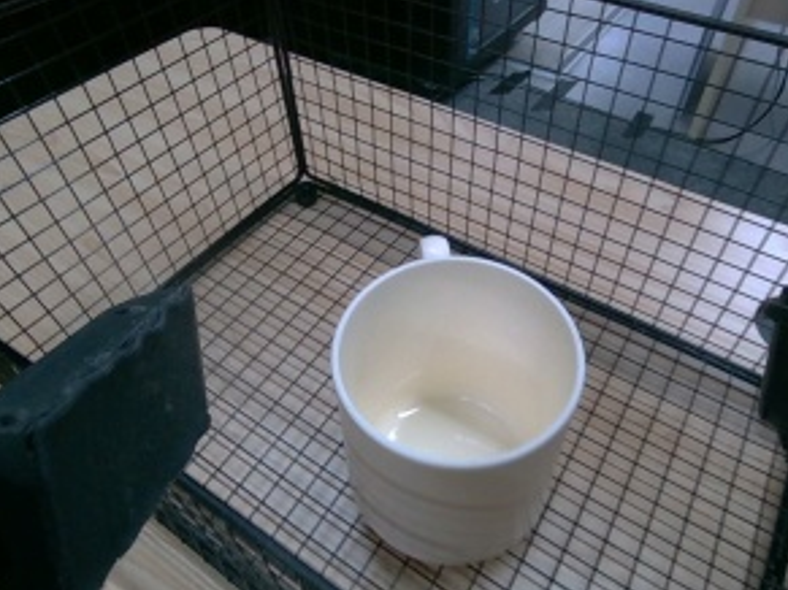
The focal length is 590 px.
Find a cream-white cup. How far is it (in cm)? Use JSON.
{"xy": [458, 353], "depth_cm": 25.6}
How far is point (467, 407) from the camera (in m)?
0.275
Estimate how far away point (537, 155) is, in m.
0.422
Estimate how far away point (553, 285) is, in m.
0.332
